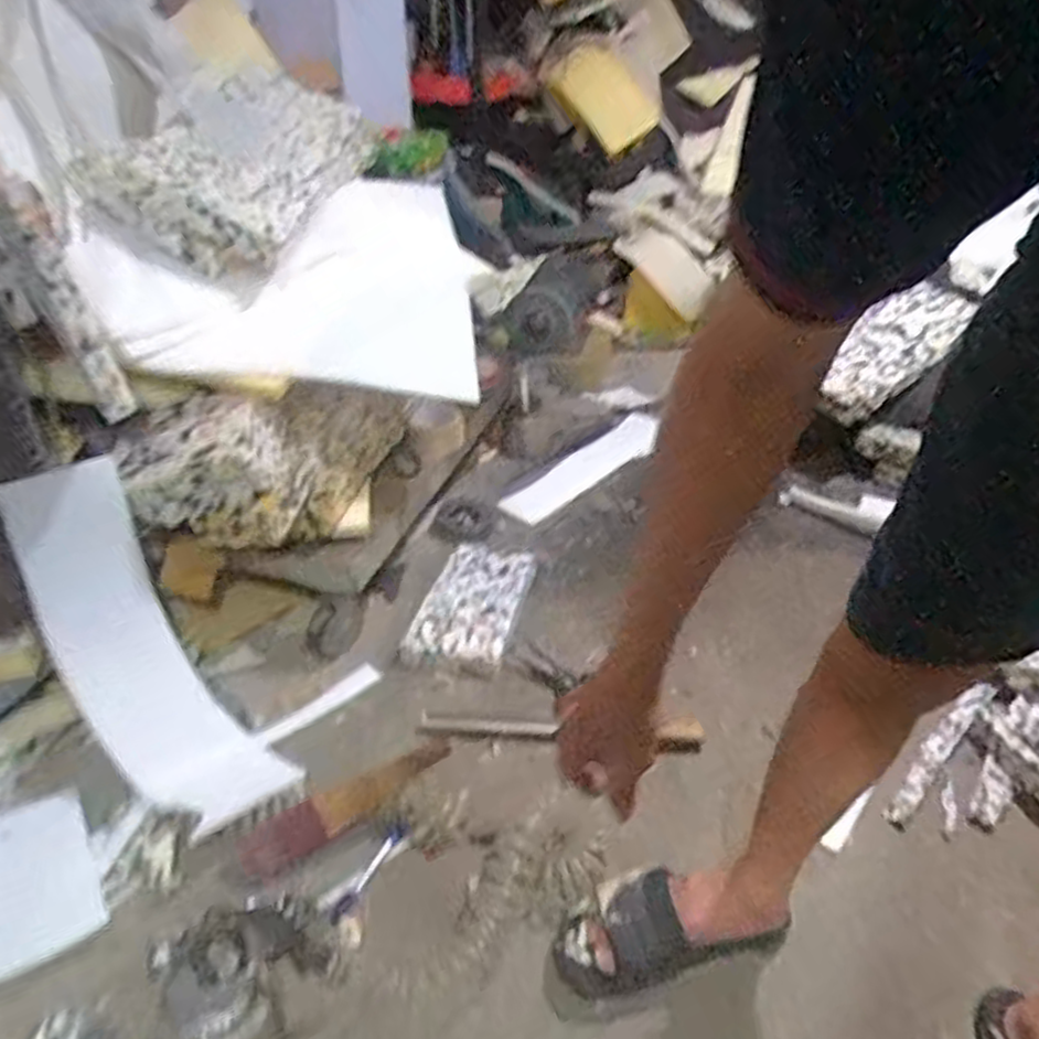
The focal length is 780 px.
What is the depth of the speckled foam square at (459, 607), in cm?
129.5
